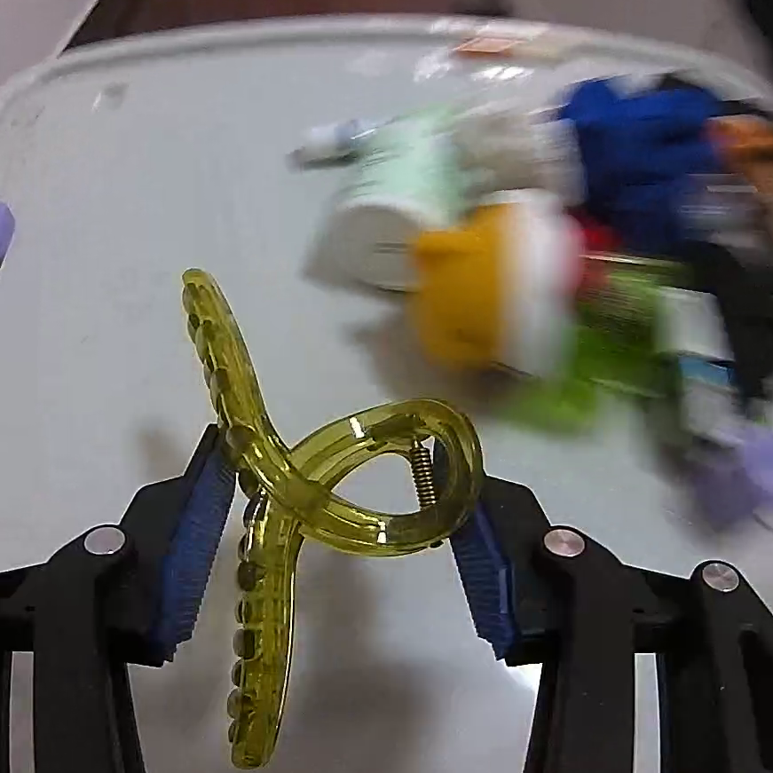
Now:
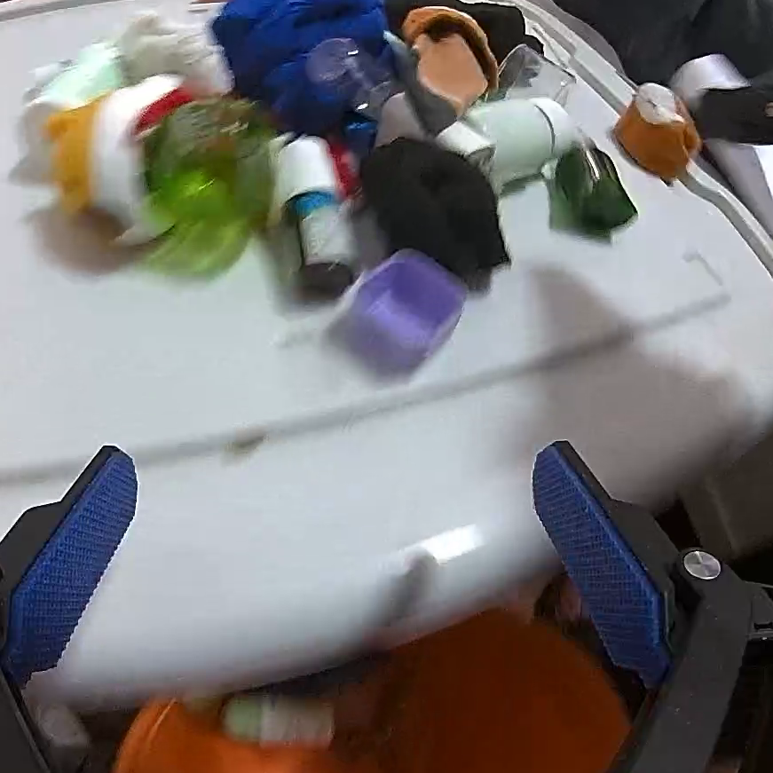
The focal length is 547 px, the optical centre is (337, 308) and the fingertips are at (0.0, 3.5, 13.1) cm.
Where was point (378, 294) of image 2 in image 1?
out of view
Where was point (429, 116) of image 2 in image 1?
out of view
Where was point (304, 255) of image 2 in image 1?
[685, 420]
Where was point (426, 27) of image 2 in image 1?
[753, 154]
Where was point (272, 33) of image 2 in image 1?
[624, 149]
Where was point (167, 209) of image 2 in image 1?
[572, 368]
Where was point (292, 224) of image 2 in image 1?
[660, 376]
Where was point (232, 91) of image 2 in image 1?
[583, 209]
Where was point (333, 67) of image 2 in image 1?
[698, 200]
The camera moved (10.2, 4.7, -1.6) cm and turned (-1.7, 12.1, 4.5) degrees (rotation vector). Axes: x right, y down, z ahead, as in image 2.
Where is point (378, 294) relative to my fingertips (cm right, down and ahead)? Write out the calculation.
Match in image 1: out of view, so can't triangulate
Estimated depth ≈ 18.0 cm
Right of the camera = (x - centre x) * depth / focal length = (378 - 337) * 18.0 / 547 = 1.3 cm
Down from the camera = (y - centre y) * depth / focal length = (294 - 308) * 18.0 / 547 = -0.5 cm
Offset = (right, down, depth) - fingertips = (1.3, -0.5, 18.0) - (0.0, 3.5, 13.1) = (1.3, -4.0, 4.9) cm
Between the fingers? no
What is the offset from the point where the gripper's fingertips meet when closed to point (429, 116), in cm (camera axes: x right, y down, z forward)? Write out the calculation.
Match in image 1: out of view, so can't triangulate
Estimated depth ≈ 22.0 cm
Right of the camera ≈ 3.9 cm
Down from the camera ≈ -8.2 cm
Offset = (right, down, depth) - fingertips = (3.9, -8.2, 22.0) - (0.0, 3.5, 13.1) = (3.9, -11.7, 8.9) cm
Between the fingers? no
